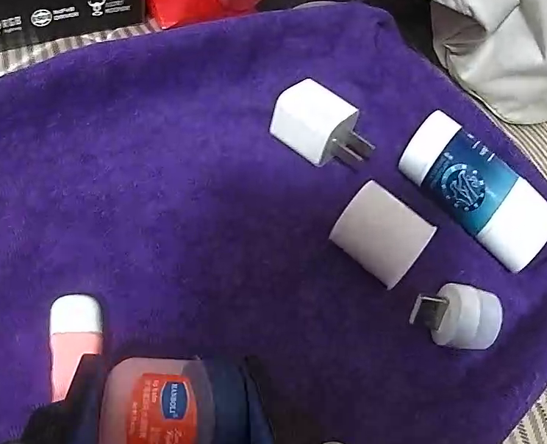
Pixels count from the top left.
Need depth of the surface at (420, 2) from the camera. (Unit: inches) 11.0
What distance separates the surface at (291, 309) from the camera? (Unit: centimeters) 15.9
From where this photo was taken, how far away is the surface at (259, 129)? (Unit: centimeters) 21.1
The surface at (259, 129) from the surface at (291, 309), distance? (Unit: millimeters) 91
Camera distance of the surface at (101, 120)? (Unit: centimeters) 18.7
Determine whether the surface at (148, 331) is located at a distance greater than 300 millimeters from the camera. No.
